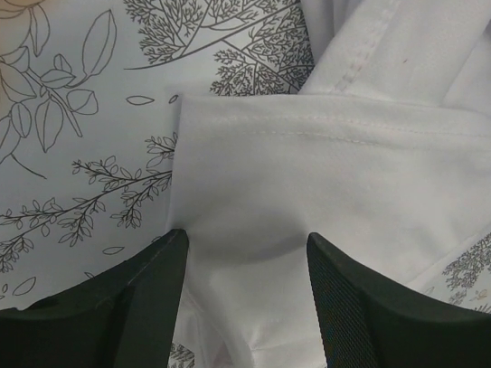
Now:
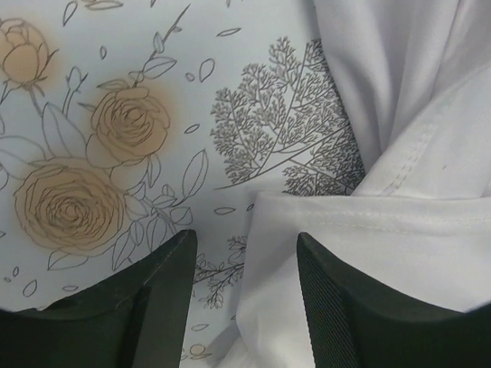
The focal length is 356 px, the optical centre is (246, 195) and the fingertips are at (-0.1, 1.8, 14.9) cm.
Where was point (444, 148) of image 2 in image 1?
[406, 35]
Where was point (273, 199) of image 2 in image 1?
[204, 100]
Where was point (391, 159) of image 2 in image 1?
[346, 41]
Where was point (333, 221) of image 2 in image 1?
[275, 129]
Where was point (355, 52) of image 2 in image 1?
out of view
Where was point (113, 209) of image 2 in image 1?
out of view
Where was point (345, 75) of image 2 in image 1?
out of view
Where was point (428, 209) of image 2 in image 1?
[383, 114]
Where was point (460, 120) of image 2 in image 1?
out of view
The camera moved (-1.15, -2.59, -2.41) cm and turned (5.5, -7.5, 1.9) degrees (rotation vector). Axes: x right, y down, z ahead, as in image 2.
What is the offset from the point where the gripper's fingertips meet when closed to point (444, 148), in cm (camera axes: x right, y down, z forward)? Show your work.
In image 1: (406, 35)
Lens distortion: small
Corrected for the turn = (406, 35) rotated by (-5.5, 7.5, -1.9) degrees = (453, 59)
Shift in y = 59 - 148 = -89 px
Pixels from centre = 59 - 195 = -136 px
Depth = (focal length * move down - pixels from centre * move ahead) / shift = (356 * (-2.59) - (-136) * (-2.41)) / (-89) = (-922.04 - 327.76) / (-89) = -1249.8 / (-89) = 14.0 cm
Right of the camera = (x - centre x) * depth / focal length = (444 - 246) * 14.0 / 356 = 7.8 cm
Down from the camera = (y - centre y) * depth / focal length = (148 - 195) * 14.0 / 356 = -1.8 cm
Offset = (right, down, depth) - fingertips = (7.8, -1.8, 14.0) - (-0.1, 1.8, 14.9) = (7.9, -3.6, -0.9) cm
Between the fingers? no
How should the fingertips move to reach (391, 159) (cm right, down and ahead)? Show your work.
In image 1: (346, 41)
Lens distortion: small
Corrected for the turn = (346, 41) rotated by (-5.5, 7.5, -1.9) degrees = (389, 70)
Shift in y = 70 - 159 = -89 px
Pixels from centre = 70 - 195 = -125 px
Depth = (focal length * move down - pixels from centre * move ahead) / shift = (356 * (-2.59) - (-125) * (-2.41)) / (-89) = (-922.04 - 301.25) / (-89) = -1223.29 / (-89) = 13.7 cm
Right of the camera = (x - centre x) * depth / focal length = (391 - 246) * 13.7 / 356 = 5.6 cm
Down from the camera = (y - centre y) * depth / focal length = (159 - 195) * 13.7 / 356 = -1.4 cm
Offset = (right, down, depth) - fingertips = (5.6, -1.4, 13.7) - (-0.1, 1.8, 14.9) = (5.7, -3.2, -1.2) cm
Between the fingers? no
